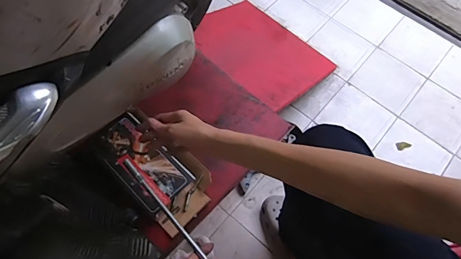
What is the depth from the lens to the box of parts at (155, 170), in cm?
74.6
